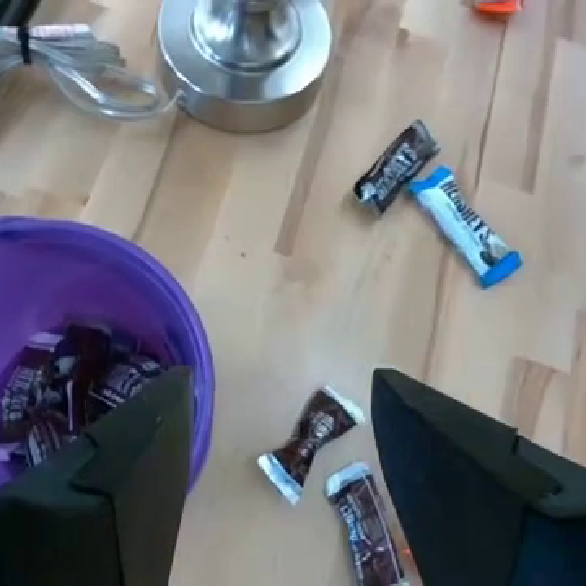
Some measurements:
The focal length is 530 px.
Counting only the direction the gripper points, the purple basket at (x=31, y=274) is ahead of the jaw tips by 16 centimeters.
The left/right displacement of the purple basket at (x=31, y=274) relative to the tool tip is 12 centimeters left.
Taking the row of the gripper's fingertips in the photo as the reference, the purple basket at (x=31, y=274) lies above it.
